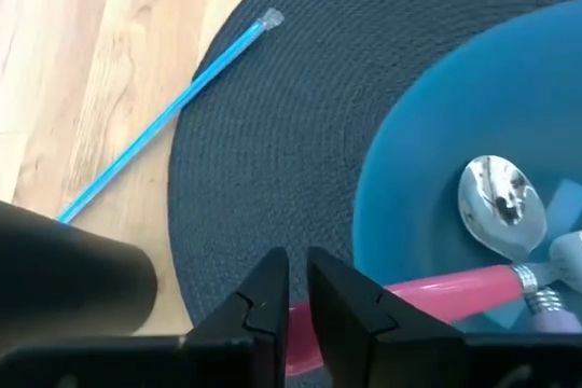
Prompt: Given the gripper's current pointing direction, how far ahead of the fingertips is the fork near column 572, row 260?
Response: That'd be 3.1 cm.

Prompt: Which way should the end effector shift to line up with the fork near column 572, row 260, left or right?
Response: Right, that's it.

